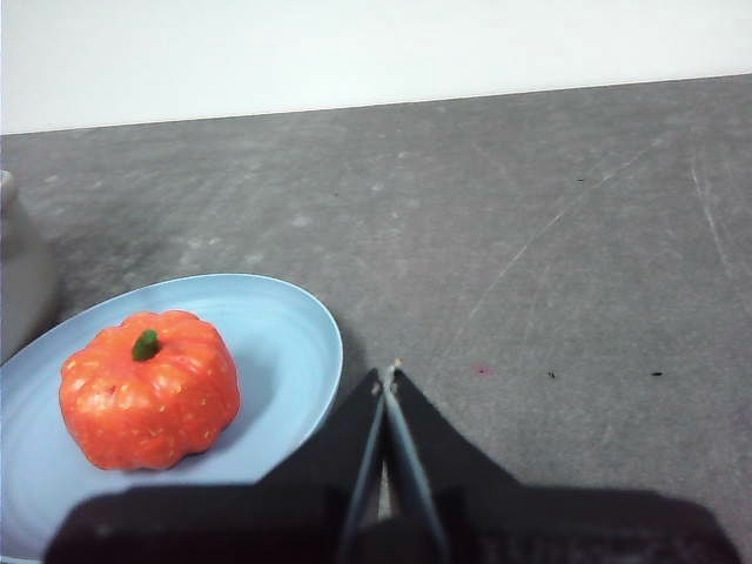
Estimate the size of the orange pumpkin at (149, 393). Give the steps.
True span ≈ 7.4 cm
Edges: (116, 326), (182, 458)
Span in the image = √((182 - 116)² + (458 - 326)²) = 148 px
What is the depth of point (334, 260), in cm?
41.4
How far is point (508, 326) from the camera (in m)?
0.326
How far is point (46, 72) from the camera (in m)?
0.779
